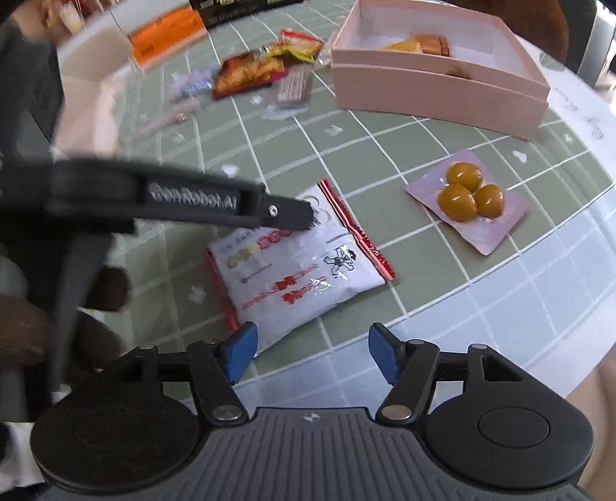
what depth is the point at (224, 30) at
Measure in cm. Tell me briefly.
The point at (224, 30) sits 41.2 centimeters from the camera.
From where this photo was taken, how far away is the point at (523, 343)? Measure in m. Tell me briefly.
In this image, the depth of the point at (523, 343) is roughly 0.144 meters.
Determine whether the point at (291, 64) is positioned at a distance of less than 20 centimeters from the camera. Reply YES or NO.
NO
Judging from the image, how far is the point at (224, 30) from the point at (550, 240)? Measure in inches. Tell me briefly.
Taking depth into account, the point at (224, 30) and the point at (550, 240) are 24.3 inches apart.
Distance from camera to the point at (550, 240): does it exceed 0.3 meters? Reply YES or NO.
NO
